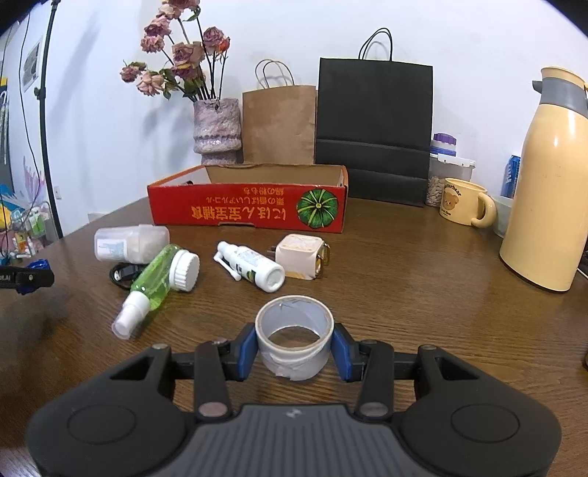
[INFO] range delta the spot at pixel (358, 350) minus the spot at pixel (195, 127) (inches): -20.7
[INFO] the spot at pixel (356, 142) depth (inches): 21.4
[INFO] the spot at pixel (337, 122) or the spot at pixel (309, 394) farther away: spot at pixel (337, 122)
